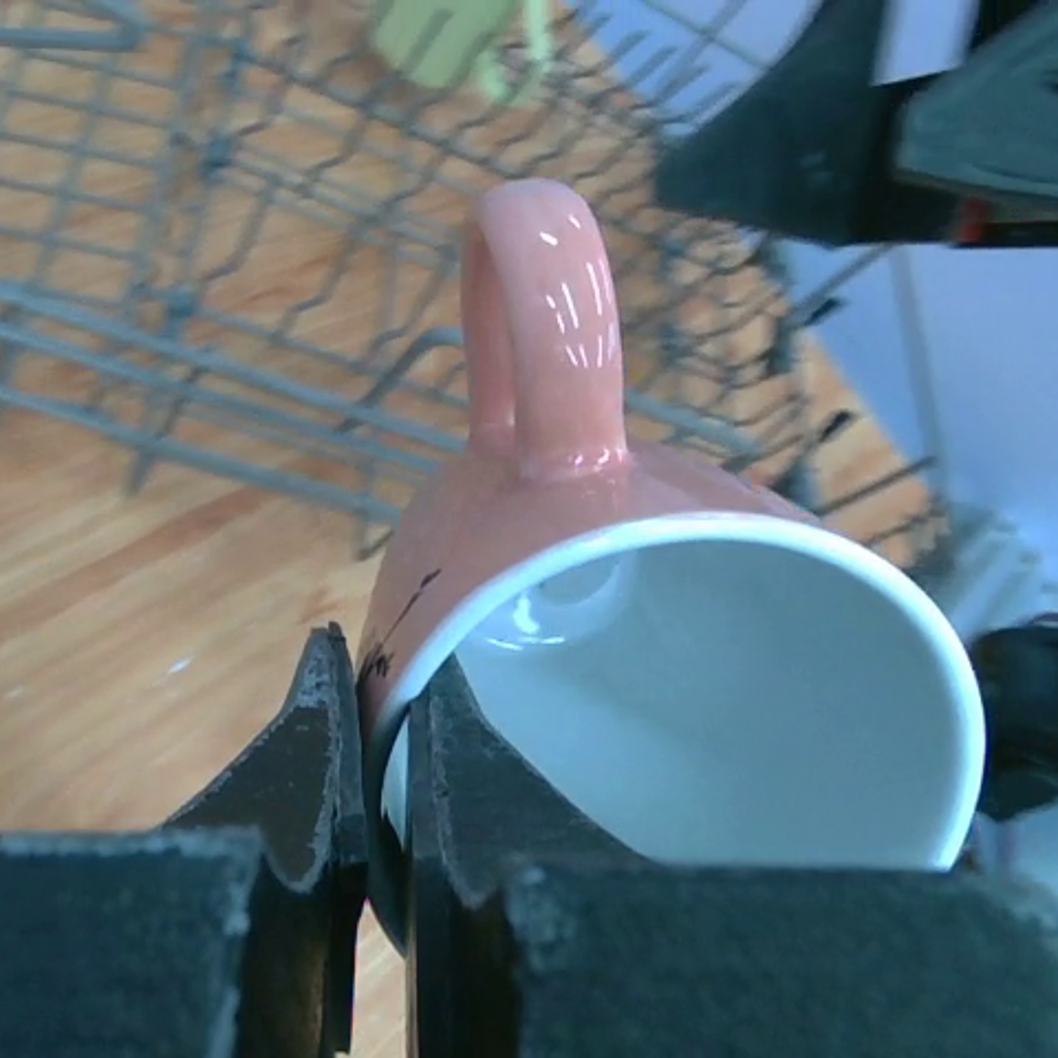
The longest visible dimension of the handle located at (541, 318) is 3.9 centimetres.
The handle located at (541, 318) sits 11.9 centimetres from the camera.
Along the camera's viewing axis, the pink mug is 16.1 centimetres out.
